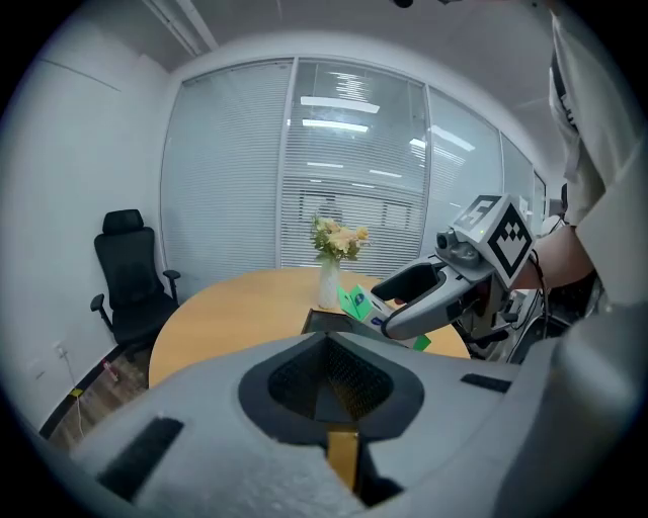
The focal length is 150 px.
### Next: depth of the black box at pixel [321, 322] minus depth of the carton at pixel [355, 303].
about 17.9 cm

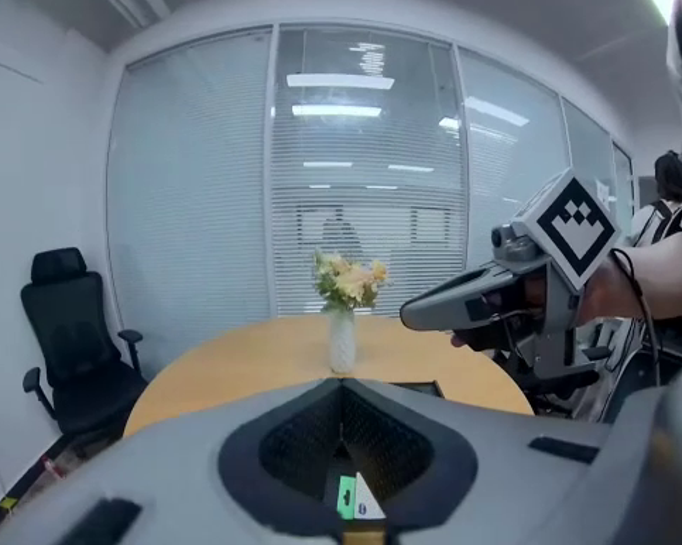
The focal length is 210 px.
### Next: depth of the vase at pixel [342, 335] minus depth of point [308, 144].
about -40.6 cm

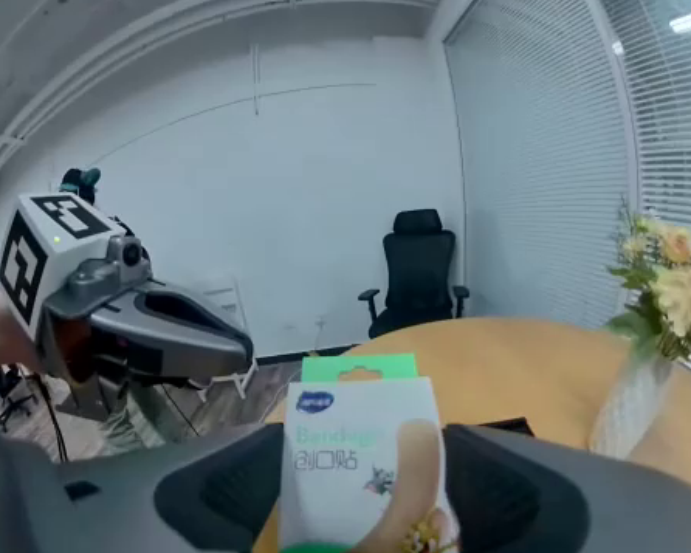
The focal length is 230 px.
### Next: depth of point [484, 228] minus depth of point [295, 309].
about -51.9 cm

